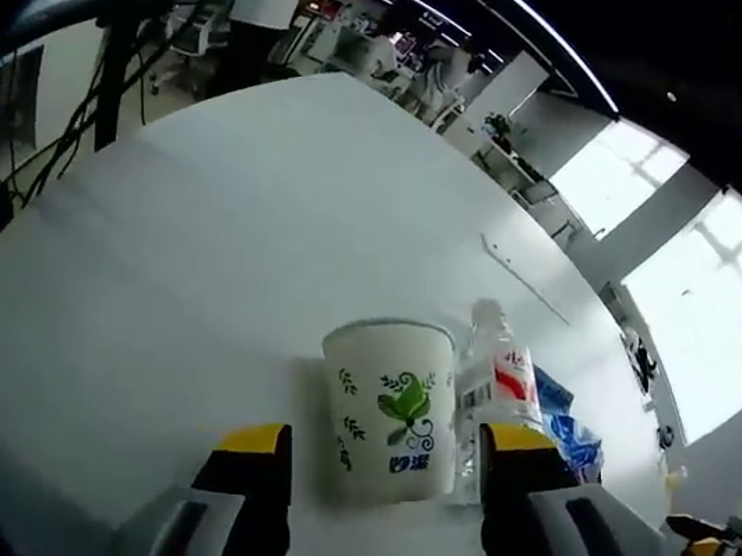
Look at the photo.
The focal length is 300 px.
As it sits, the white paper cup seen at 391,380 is 71 millimeters tall.
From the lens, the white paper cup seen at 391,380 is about 116 millimeters away.
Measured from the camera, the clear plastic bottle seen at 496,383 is 187 millimeters away.
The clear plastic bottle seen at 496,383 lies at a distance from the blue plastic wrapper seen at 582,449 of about 150 millimeters.
